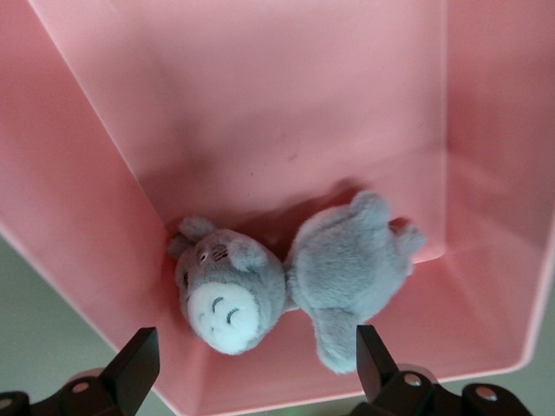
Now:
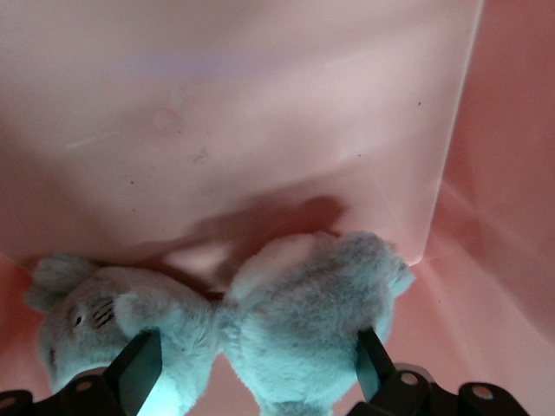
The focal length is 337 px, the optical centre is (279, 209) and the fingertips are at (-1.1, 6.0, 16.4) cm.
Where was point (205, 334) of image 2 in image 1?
[280, 282]
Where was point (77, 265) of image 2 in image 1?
[205, 224]
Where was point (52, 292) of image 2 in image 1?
[187, 242]
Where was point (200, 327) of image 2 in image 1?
[278, 276]
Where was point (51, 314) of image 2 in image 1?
[186, 253]
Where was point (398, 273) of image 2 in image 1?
[411, 234]
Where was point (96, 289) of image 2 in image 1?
[216, 239]
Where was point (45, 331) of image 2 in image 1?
[182, 263]
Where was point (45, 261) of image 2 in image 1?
[187, 218]
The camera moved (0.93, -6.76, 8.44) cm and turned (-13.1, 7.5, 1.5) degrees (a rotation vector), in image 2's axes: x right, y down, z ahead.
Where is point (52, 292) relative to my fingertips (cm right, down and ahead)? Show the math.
Same point in image 1: (187, 242)
Lens distortion: small
Corrected for the turn = (187, 242) rotated by (13.1, -7.5, -1.5) degrees = (137, 167)
Parallax in y = 167 − 292 = -125 px
Pixels from centre = 167 − 209 = -42 px
Depth = (focal length × move down − pixels from centre × move ahead) / parallax = (337 × (-6.76) − (-42) × 8.44) / (-125) = (-2278.12 − (-354.48)) / (-125) = -1923.64 / (-125) = 15.4 cm
Right of the camera ≈ -10.5 cm
Down from the camera ≈ 3.9 cm
Offset = (right, down, depth) − fingertips = (-10.5, 3.9, 15.4) − (-1.1, 6.0, 16.4) = (-9.4, -2.1, -1.0) cm
Between the fingers? no
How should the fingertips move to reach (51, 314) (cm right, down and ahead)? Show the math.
Same point in image 1: (186, 253)
Lens distortion: small
Corrected for the turn = (186, 253) rotated by (13.1, -7.5, -1.5) degrees = (137, 179)
Parallax in y = 179 − 314 = -135 px
Pixels from centre = 179 − 209 = -30 px
Depth = (focal length × move down − pixels from centre × move ahead) / parallax = (337 × (-6.76) − (-30) × 8.44) / (-135) = (-2278.12 − (-253.2)) / (-135) = -2024.92 / (-135) = 15.0 cm
Right of the camera ≈ -10.3 cm
Down from the camera ≈ 4.7 cm
Offset = (right, down, depth) − fingertips = (-10.3, 4.7, 15.0) − (-1.1, 6.0, 16.4) = (-9.2, -1.3, -1.4) cm
Between the fingers? no
